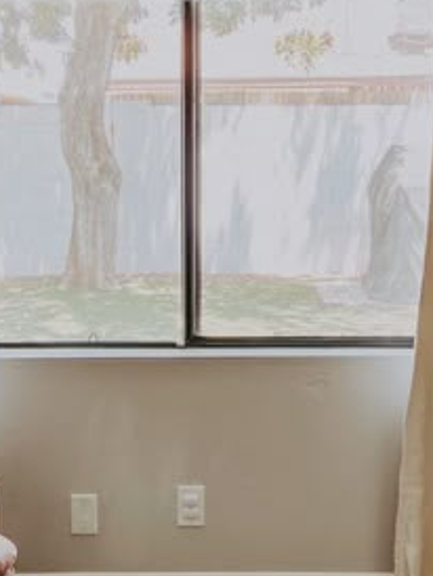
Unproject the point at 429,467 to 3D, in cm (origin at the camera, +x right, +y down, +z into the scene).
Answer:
(59, 49, 288)

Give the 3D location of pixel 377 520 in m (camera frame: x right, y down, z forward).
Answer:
(0.46, 0.67, 3.01)

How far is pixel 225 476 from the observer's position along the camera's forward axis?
118 inches

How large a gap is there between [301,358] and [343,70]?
2.67 ft

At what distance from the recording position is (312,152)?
9.87 ft

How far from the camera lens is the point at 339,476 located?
3.00m

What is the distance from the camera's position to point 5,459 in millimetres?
2979

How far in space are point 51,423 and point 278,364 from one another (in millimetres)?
666

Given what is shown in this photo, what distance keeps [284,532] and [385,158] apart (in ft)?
3.64

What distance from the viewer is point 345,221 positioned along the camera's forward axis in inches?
120

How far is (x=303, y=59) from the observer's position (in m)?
2.97

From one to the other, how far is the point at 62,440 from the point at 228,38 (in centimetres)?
122

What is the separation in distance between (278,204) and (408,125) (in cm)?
43

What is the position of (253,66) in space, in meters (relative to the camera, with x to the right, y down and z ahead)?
(0.10, -0.62, 2.98)

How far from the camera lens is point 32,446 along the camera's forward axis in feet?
9.76

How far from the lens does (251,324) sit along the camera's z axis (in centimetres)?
306

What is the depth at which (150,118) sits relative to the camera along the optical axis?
2.98 metres

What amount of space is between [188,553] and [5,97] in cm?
140
